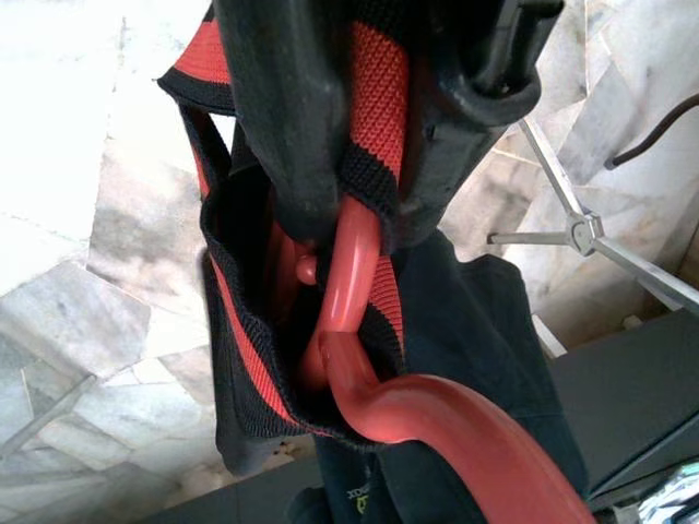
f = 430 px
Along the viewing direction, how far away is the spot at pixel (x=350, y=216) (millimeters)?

67 mm.

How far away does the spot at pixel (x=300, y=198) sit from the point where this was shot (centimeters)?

6.6 cm.

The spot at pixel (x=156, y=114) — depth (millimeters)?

731 mm.

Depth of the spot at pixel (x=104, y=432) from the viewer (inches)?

47.9 in.

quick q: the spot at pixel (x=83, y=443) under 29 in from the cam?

No.

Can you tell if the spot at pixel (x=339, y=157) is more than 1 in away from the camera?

Yes.

